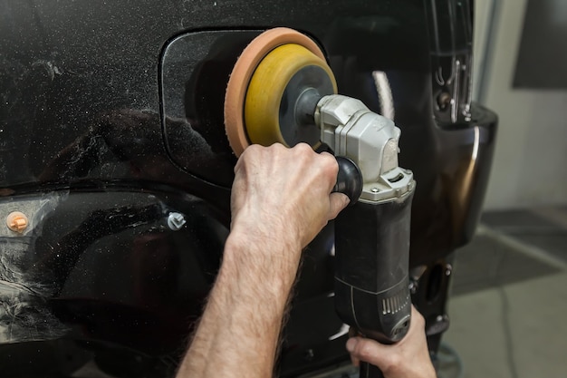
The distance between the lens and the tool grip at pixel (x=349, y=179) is 80.3 cm.
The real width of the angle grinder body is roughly 17.0 cm.
